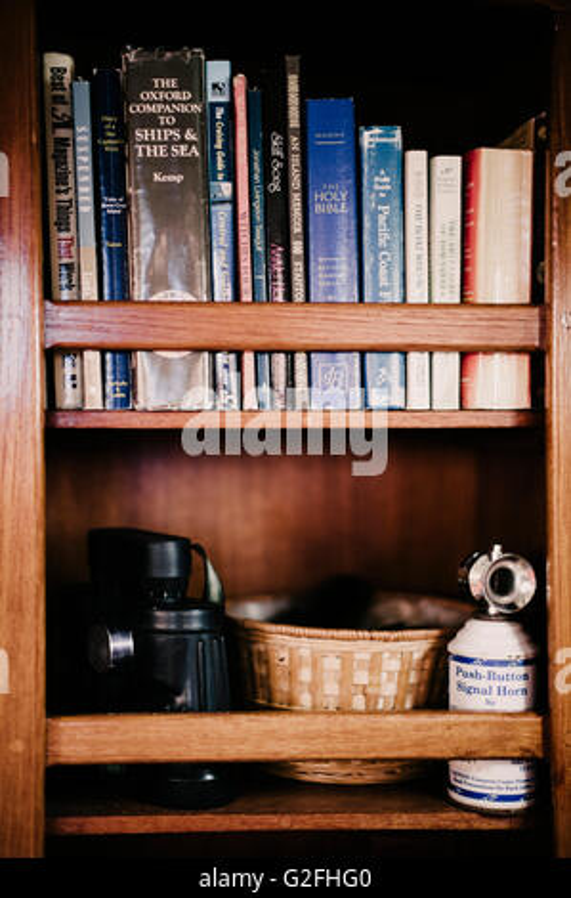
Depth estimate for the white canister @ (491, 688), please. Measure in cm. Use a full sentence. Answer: The range from the camera to the white canister @ (491, 688) is 95.3cm.
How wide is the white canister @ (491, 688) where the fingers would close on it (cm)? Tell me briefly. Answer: The width of the white canister @ (491, 688) is 5.5cm.
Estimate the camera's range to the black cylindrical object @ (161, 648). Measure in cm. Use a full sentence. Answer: The distance between the lens and the black cylindrical object @ (161, 648) is 95.5cm.
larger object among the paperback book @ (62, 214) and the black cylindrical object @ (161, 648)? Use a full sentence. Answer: Physically, out of the black cylindrical object @ (161, 648) and the paperback book @ (62, 214), the larger is the paperback book.
